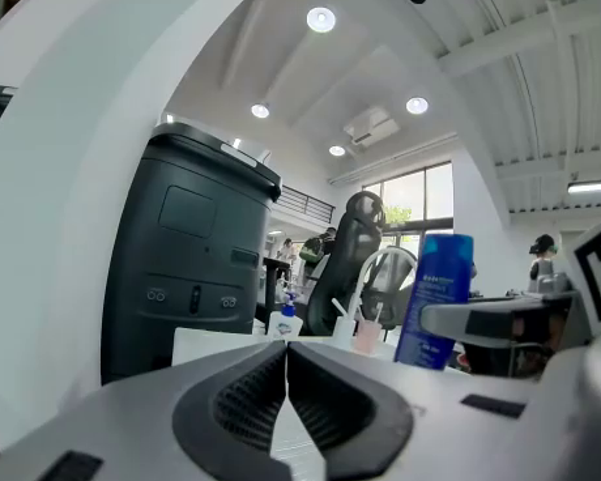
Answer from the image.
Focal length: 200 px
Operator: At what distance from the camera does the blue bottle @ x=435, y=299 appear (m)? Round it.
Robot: roughly 0.16 metres
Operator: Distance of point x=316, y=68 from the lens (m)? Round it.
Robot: roughly 3.82 metres
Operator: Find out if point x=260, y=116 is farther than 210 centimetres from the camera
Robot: yep
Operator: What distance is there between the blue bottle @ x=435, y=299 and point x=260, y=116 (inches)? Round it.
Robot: roughly 245 inches
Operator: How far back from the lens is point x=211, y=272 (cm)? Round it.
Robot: roughly 57 centimetres
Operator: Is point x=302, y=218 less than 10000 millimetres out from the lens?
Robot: yep
